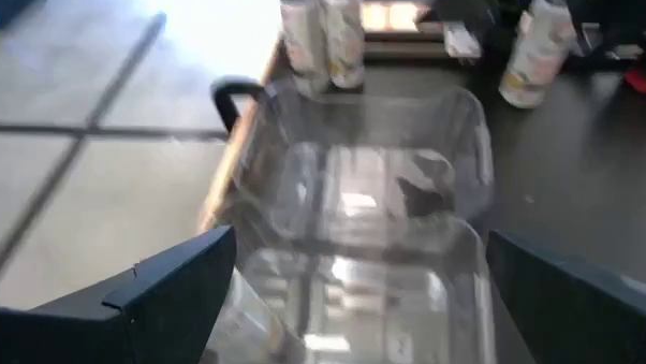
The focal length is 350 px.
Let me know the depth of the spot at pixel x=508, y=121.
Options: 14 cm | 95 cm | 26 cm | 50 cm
50 cm

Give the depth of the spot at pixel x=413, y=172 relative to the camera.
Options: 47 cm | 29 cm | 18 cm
47 cm

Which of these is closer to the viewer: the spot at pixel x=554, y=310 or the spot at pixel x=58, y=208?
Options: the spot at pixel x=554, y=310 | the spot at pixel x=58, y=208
the spot at pixel x=554, y=310

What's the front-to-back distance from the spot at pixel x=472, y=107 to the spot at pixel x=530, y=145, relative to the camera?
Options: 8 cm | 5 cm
8 cm

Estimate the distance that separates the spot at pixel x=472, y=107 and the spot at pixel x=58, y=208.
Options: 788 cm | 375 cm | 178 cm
178 cm

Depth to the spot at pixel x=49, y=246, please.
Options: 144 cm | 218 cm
144 cm

